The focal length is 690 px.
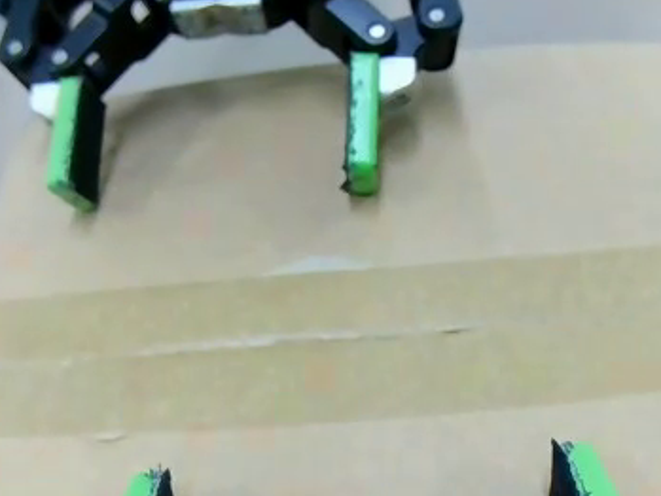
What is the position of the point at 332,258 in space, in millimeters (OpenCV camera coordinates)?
(1, 3, 203)

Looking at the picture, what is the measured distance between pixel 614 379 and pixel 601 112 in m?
0.108

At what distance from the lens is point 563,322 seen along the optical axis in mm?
180

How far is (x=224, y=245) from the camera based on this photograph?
21.1 centimetres

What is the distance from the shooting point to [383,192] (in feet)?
0.715

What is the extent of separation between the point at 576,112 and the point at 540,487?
13.8 cm

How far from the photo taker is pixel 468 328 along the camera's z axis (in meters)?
0.182

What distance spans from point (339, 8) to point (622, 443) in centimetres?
15.0

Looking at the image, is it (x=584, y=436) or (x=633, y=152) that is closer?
(x=584, y=436)

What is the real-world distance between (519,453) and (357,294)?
64 mm

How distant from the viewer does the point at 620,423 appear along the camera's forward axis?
0.521ft

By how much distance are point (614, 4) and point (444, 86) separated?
29.8 centimetres

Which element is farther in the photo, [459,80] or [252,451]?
[459,80]

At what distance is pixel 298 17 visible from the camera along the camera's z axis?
0.228 metres

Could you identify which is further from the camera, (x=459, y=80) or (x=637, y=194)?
(x=459, y=80)

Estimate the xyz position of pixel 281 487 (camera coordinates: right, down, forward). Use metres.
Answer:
(-0.012, 0.057, 0.159)

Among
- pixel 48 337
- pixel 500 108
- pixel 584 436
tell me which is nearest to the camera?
pixel 584 436

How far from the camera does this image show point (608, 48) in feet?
0.842

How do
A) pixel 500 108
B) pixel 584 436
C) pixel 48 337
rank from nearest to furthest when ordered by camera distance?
pixel 584 436 < pixel 48 337 < pixel 500 108

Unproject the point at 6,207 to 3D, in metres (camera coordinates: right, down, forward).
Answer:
(-0.119, -0.017, 0.236)

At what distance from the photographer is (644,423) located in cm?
15.8

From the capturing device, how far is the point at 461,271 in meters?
0.195

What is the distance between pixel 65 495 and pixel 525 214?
0.506 ft
